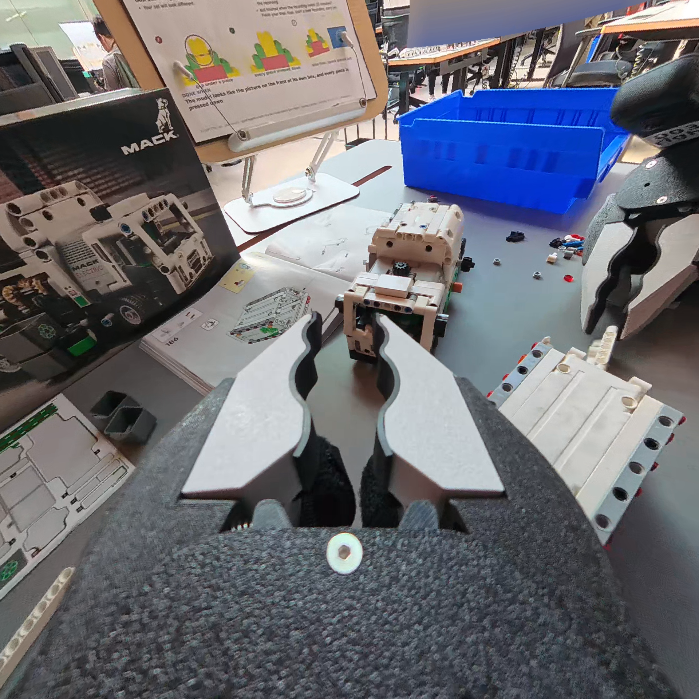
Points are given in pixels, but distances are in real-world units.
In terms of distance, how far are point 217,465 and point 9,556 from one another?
0.258 metres

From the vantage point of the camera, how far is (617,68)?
2.125 metres

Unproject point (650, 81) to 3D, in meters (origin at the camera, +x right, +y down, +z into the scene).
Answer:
(0.197, -0.175, 0.191)

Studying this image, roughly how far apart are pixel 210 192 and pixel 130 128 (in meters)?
0.085

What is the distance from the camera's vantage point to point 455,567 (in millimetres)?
48

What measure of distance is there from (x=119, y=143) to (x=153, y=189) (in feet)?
0.131

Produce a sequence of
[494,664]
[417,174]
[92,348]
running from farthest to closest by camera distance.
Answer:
[417,174], [92,348], [494,664]

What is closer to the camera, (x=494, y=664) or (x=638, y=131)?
(x=494, y=664)

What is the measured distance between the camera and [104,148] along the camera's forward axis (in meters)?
0.250

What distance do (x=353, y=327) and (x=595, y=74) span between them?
3.335 meters

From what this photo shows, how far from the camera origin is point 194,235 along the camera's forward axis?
338 millimetres

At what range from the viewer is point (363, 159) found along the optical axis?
0.668m

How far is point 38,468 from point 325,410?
0.235m

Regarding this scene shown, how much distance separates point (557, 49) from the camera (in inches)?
87.94

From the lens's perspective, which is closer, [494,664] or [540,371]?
[494,664]

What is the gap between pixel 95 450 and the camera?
0.242 m

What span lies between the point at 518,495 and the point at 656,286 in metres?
0.263

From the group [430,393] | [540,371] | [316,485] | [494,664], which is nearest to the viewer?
[494,664]

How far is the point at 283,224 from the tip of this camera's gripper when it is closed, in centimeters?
40.4

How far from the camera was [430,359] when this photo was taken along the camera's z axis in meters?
0.104

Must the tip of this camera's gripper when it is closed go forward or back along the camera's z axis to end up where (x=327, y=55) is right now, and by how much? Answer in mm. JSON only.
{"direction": "forward", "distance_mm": 256}

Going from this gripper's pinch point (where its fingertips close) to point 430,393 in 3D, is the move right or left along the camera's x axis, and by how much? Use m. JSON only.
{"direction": "right", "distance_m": 0.025}

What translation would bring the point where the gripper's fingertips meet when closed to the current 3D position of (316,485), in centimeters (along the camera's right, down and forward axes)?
(-2.3, 10.8, 4.9)

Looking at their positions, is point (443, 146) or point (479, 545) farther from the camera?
point (443, 146)

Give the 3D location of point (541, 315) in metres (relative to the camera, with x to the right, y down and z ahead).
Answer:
(0.189, -0.034, 0.289)

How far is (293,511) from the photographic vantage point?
0.187m

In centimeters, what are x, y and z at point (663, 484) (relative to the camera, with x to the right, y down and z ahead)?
(19.5, 8.4, 18.3)
